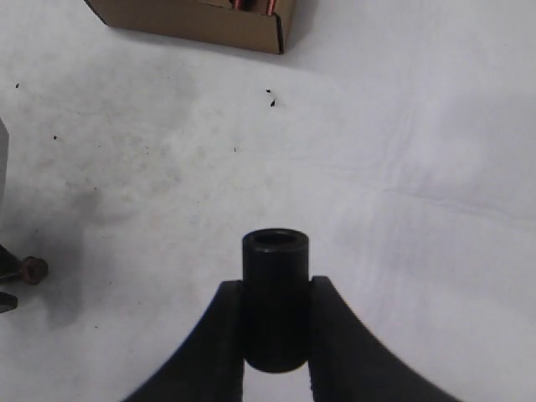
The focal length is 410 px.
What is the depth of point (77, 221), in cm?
29.1
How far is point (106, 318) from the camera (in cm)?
27.9
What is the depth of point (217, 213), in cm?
28.6
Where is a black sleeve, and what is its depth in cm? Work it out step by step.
Pixel: (275, 260)
Edges: (275, 229), (275, 371)
Span in the image = 371 - 229 = 142 px
Physical span ≈ 3.6 cm
Distance from the camera = focal length × physical span / span in the image = 410 × 3.6 / 142 = 10.4 cm
